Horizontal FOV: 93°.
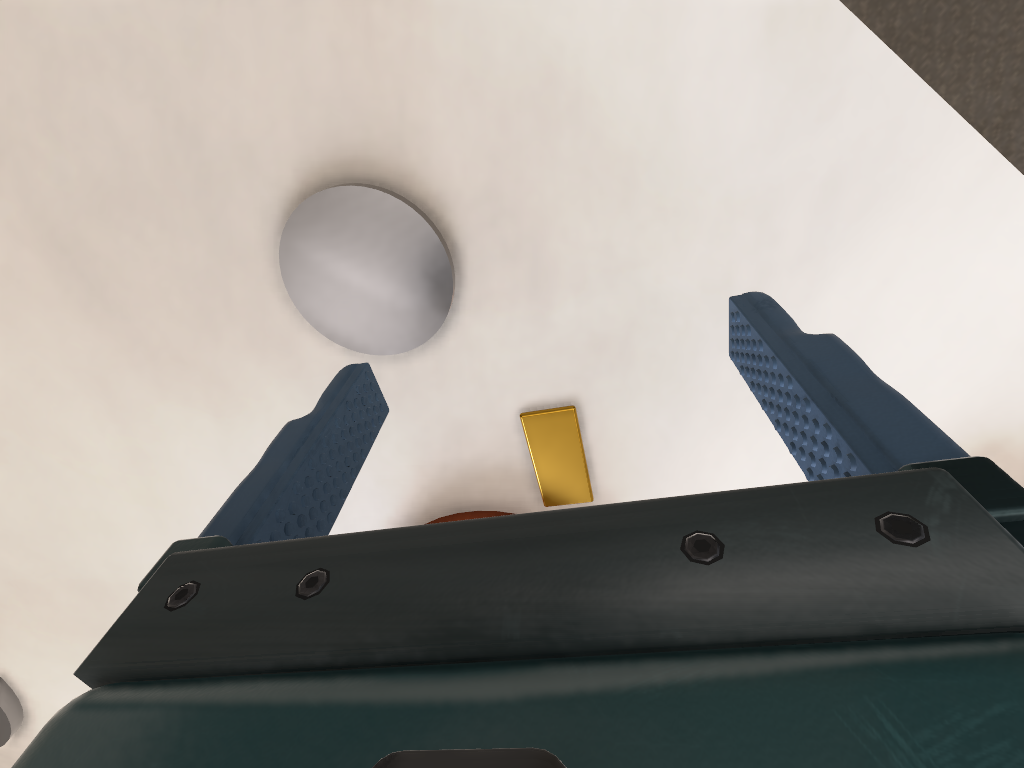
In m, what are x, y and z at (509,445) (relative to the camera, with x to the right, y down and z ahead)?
(-0.001, 0.030, 0.234)

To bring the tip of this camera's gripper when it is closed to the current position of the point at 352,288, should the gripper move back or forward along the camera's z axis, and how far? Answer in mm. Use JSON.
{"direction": "forward", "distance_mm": 39}

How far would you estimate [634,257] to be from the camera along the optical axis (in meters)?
0.181

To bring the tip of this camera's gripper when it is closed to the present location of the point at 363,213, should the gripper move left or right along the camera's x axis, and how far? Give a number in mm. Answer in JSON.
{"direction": "left", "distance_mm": 63}

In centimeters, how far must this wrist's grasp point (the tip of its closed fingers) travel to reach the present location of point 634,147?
7.8

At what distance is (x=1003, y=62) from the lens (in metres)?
0.725

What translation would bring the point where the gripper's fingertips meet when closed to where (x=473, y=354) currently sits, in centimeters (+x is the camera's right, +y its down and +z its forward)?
(-2.6, -0.5, 5.6)

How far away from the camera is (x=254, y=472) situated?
0.116 meters

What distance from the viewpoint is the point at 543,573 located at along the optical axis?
0.058 metres

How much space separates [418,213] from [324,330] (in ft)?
0.215

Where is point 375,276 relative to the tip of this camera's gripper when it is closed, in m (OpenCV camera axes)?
(-0.063, -0.034, 0.035)

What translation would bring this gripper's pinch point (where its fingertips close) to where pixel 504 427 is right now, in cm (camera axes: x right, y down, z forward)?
(-1.3, 2.9, 7.6)

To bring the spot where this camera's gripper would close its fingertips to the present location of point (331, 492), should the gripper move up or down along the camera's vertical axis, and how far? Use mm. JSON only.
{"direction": "down", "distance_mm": 36}

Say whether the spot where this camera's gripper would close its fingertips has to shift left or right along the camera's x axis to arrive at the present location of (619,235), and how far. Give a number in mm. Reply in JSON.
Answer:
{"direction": "right", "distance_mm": 30}

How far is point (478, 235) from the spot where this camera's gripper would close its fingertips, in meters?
0.060

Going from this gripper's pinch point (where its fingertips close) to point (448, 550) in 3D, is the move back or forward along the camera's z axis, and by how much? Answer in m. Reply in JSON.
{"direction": "back", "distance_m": 0.088}

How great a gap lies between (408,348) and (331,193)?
6.5 cm

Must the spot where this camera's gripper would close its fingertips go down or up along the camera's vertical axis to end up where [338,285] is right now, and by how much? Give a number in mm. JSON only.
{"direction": "up", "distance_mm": 31}

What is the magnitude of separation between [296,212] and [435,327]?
6.5 centimetres

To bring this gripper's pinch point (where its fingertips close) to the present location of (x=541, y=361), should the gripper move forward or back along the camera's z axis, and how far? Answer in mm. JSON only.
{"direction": "forward", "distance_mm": 56}
